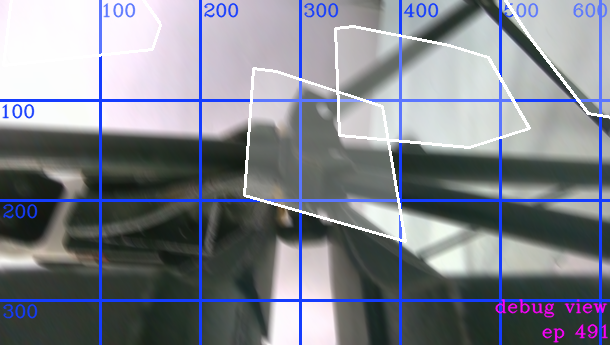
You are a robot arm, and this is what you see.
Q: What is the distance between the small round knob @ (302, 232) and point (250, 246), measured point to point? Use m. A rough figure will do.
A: 0.05m
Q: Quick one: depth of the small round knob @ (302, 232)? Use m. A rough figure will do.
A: 0.14m
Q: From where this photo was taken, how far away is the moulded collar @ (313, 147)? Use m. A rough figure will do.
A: 0.14m
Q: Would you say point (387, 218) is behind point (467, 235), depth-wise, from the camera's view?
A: Yes
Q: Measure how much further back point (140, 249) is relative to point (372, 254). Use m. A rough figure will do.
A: 0.10m
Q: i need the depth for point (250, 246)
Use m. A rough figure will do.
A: 0.09m
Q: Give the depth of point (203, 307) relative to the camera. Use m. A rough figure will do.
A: 0.04m
